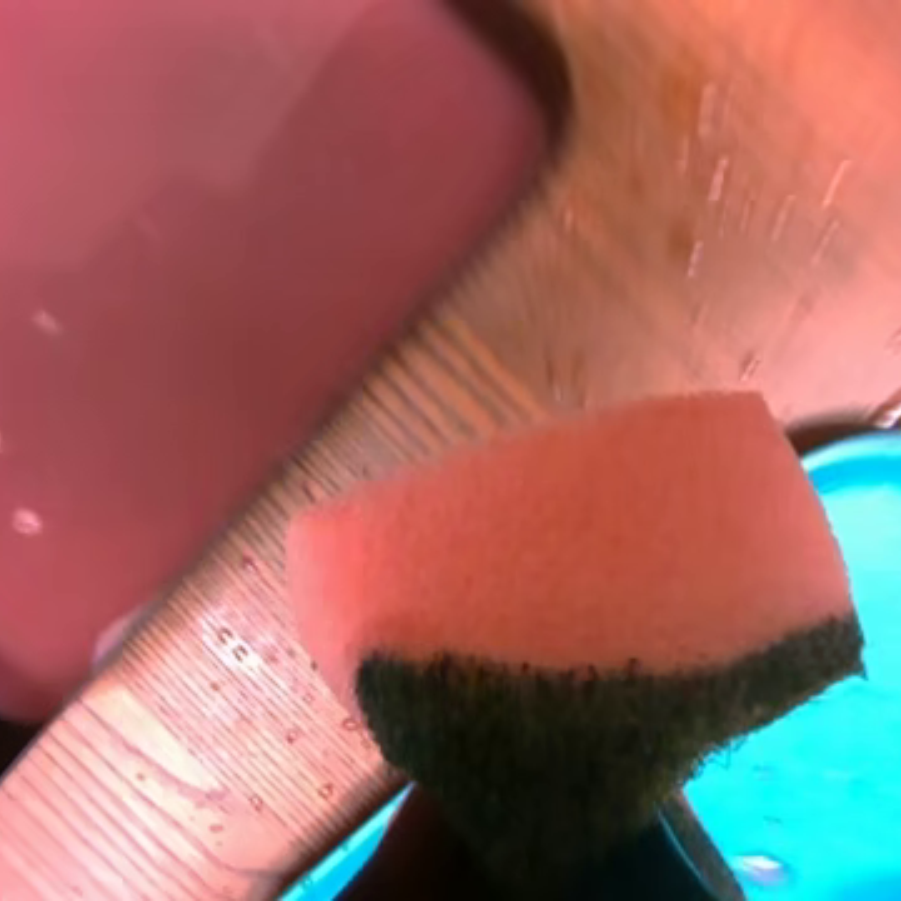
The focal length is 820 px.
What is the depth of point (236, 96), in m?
0.21
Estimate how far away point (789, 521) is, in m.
0.08
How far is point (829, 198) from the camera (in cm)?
20.5
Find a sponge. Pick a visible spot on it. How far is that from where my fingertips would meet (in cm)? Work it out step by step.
Where the fingertips would meet: pixel (516, 740), depth ≈ 9.5 cm
Sponge: pixel (569, 596), depth ≈ 6.8 cm
Ahead = object depth - fingertip depth = 6.8 - 9.5 = -2.7 cm
Right of the fingertips ≈ 0.5 cm
Down from the fingertips ≈ -2.2 cm
Distance = sqrt(ahead^2 + right^2 + down^2) = sqrt((-2.7)^2 + 0.5^2 + (-2.2)^2) = 3.5 cm
